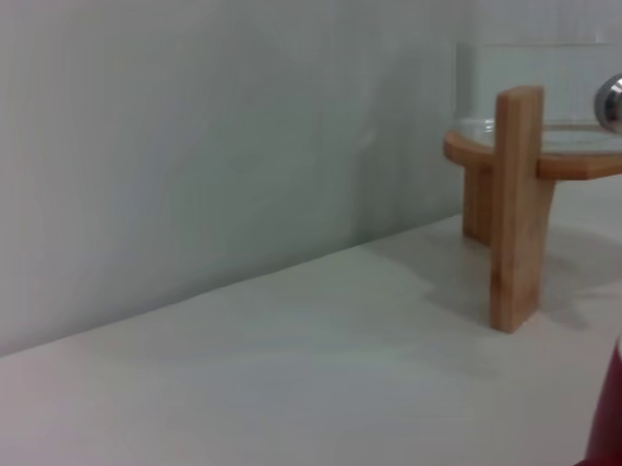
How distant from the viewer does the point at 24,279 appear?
40.9 cm

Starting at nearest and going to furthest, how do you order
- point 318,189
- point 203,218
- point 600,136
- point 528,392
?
point 528,392
point 600,136
point 203,218
point 318,189

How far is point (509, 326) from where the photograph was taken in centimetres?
39.5

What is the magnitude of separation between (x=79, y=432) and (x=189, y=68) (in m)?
0.23

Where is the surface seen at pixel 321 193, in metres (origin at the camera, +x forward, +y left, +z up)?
(0.527, -0.008, 0.031)

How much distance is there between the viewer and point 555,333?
395 mm

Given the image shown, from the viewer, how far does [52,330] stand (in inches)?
16.86

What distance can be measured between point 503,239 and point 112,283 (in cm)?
25.2

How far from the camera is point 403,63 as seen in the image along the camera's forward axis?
0.54 m

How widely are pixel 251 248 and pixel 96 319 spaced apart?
123mm

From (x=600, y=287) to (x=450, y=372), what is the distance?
156 mm

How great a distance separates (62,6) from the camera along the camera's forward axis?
0.38 meters

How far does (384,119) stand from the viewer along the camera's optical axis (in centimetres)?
54.4

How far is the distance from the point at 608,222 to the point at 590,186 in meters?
0.11

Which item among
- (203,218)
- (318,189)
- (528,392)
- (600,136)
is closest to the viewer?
(528,392)

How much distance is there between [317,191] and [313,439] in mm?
248

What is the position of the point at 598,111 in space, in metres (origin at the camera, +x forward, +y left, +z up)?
(0.370, -0.158, 0.067)

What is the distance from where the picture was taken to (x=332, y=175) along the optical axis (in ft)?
1.73

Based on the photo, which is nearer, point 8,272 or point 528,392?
point 528,392

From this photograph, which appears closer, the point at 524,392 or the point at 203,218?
the point at 524,392

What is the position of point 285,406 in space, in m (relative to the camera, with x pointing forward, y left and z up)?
(0.338, 0.013, -0.088)

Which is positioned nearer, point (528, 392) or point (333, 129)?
point (528, 392)

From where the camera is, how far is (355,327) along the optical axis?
415 mm
